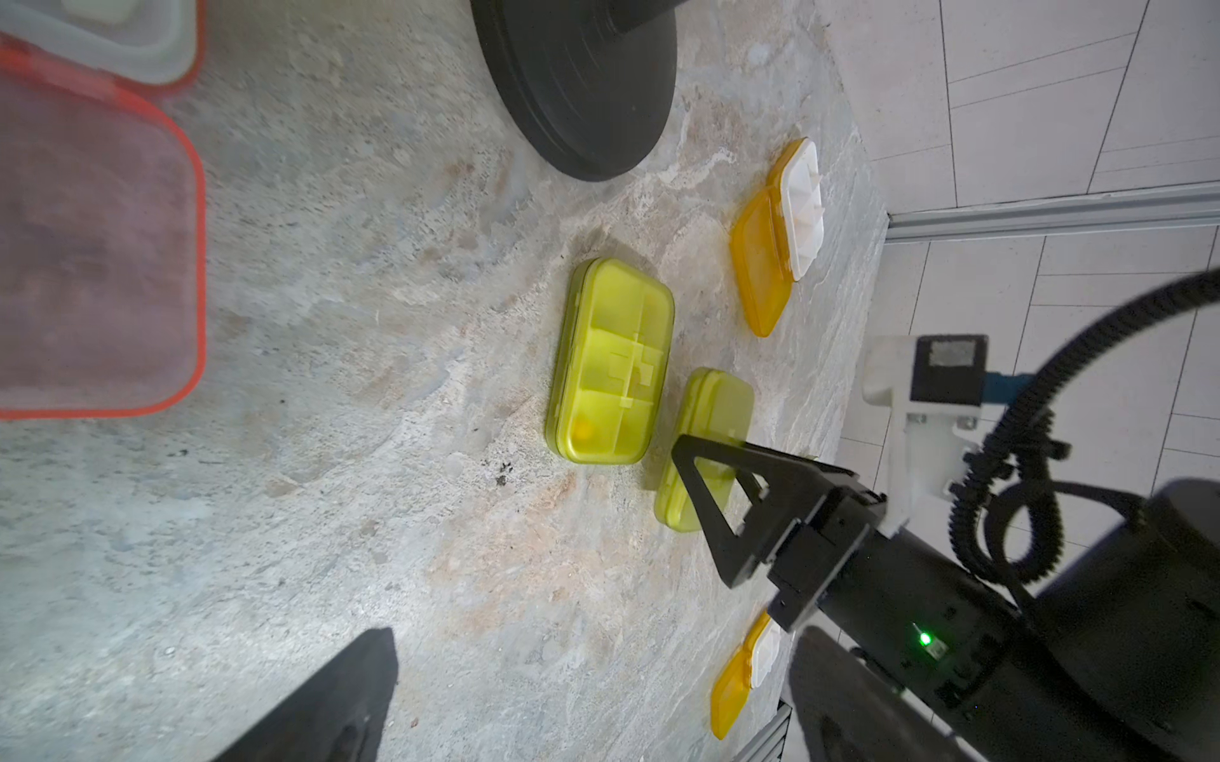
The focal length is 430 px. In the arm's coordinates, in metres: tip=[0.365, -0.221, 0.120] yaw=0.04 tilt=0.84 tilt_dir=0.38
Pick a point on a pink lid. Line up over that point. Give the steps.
Pink lid: at (100, 264)
Going straight down, the gripper lands at: (399, 499)
Error right in the picture ≈ -0.064 m
Error up in the picture ≈ 0.080 m
Picture right, in the arm's axes = (cos(yaw), sin(yaw)) = (cos(0.04), sin(0.04)) = (0.999, 0.040)
Picture up, in the arm's axes = (-sin(yaw), cos(yaw)) = (-0.040, 0.999)
Move = error right × picture right + error up × picture up = -0.064 × (0.999, 0.040) + 0.080 × (-0.040, 0.999) = (-0.067, 0.077) m
Goal = tip + move = (0.365, -0.221) + (-0.067, 0.077) = (0.298, -0.144) m
Distance to move = √((-0.067)² + 0.077²) = 0.102 m
Lined up already (within 0.02 m)? 0.102 ≥ 0.02, so no
